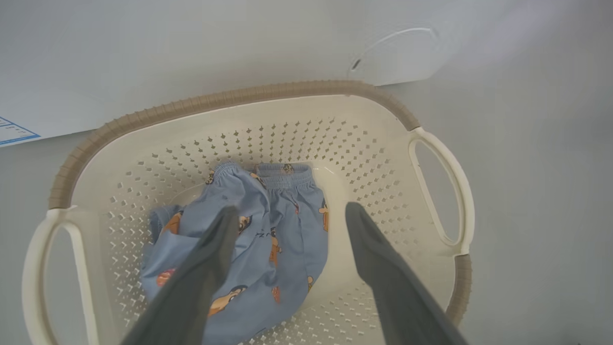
which is deeper the basket at (228, 97) or point (343, 44) I think point (343, 44).
Tell me: point (164, 150) or the clothes at (279, 233), which is nearer the camera? Closer: point (164, 150)
In the actual world, the basket at (228, 97) is how far from the clothes at (279, 233)? Report lengths in mm. Just about 176 mm.
Tell me how far into the scene point (82, 186) sits, measured from the camera. Report lengths in mm. Point (82, 186) sits about 178 mm away.
